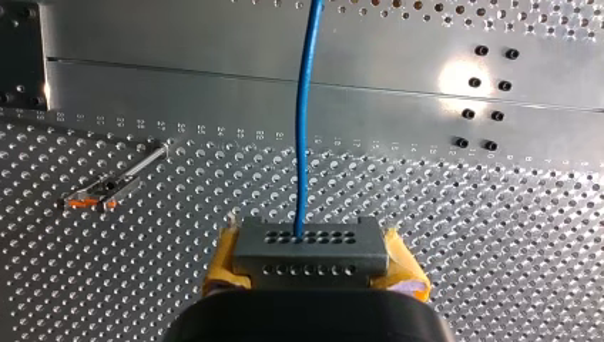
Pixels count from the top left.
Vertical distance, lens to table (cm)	43.2
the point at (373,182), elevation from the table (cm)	0.0
